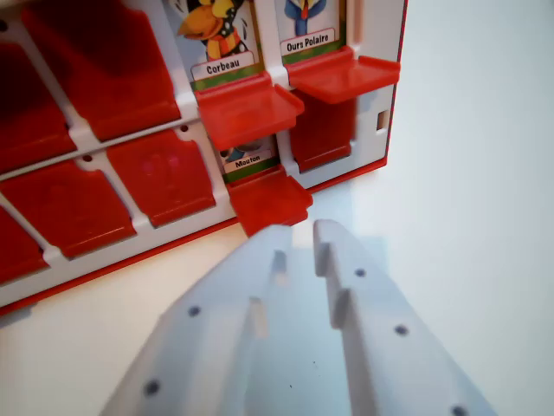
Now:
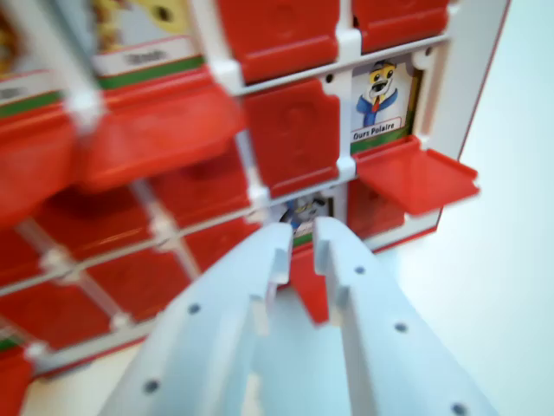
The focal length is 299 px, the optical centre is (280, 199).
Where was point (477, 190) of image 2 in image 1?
[399, 76]
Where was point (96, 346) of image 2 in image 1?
[33, 284]
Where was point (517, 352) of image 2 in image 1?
[472, 283]
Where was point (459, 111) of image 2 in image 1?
[388, 16]
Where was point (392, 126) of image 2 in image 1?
[326, 38]
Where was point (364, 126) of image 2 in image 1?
[297, 35]
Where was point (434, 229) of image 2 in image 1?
[384, 161]
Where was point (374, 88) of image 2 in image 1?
out of view
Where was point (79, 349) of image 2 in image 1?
[14, 288]
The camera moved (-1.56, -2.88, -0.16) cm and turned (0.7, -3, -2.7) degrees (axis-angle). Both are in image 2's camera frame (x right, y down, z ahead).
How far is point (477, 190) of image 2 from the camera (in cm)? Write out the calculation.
Match in image 1: (399, 76)
Lens distortion: small
Without the rotation = (399, 76) rotated by (-0.7, 3, 2.7) degrees = (423, 84)
Disparity in y = 84 − 190 = -106 px
Pixels from centre = 84 − 199 = -115 px
Depth = (focal length × move down − pixels from centre × move ahead) ÷ disparity = (299 × (-2.88) − (-115) × (-0.16)) ÷ (-106) = (-861.12 − 18.4) ÷ (-106) = -879.52 ÷ (-106) = 8.3 cm
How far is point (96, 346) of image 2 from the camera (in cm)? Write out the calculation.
Match in image 1: (33, 284)
Lens distortion: small
Without the rotation = (33, 284) rotated by (-0.7, 3, 2.7) degrees = (54, 273)
Disparity in y = 273 − 346 = -73 px
Pixels from centre = 273 − 199 = 74 px
Depth = (focal length × move down − pixels from centre × move ahead) ÷ disparity = (299 × (-2.88) − 74 × (-0.16)) ÷ (-73) = (-861.12 − (-11.84)) ÷ (-73) = -849.28 ÷ (-73) = 11.6 cm
